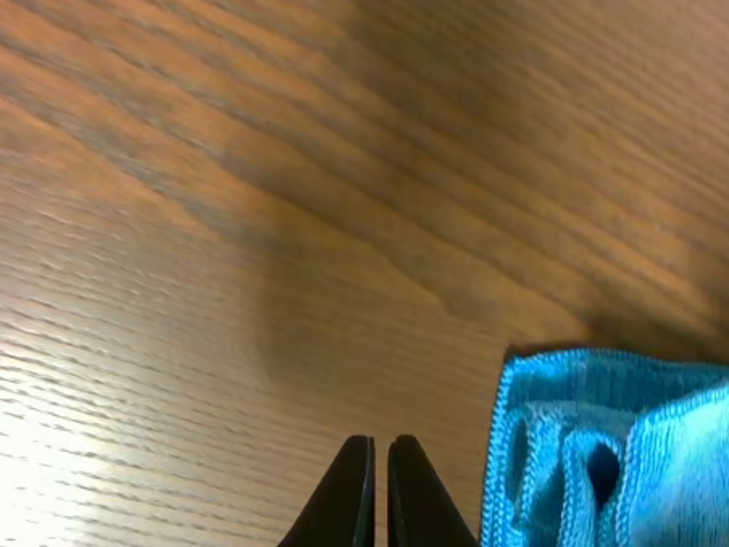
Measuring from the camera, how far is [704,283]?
8.88 inches

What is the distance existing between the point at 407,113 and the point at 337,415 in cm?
10.8

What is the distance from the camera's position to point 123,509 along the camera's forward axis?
0.539ft

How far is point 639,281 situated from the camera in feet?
0.708

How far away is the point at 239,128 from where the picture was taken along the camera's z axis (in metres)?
0.169

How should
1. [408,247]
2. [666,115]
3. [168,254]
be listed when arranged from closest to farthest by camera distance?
[168,254]
[408,247]
[666,115]

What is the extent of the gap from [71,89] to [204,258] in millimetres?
62

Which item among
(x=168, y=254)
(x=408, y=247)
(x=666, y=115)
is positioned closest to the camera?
(x=168, y=254)

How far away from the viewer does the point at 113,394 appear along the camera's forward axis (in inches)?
6.39

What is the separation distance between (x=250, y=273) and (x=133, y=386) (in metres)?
0.050

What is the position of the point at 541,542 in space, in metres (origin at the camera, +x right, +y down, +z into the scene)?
(0.062, 0.095, 0.182)

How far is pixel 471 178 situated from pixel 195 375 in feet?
0.387

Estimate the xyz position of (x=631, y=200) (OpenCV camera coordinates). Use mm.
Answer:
(110, -30, 213)

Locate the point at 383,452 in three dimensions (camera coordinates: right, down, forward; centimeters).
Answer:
(0.7, 6.4, 18.8)

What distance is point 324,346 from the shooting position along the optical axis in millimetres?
180

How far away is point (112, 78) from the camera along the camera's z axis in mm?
159

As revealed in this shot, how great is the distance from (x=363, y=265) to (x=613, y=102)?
124 millimetres

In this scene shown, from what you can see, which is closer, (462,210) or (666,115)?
(462,210)

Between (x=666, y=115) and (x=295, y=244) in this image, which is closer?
(x=295, y=244)

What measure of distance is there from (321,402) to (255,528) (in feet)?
0.155

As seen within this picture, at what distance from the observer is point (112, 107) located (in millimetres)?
159

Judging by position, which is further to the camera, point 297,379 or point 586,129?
point 586,129

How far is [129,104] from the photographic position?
0.526 ft
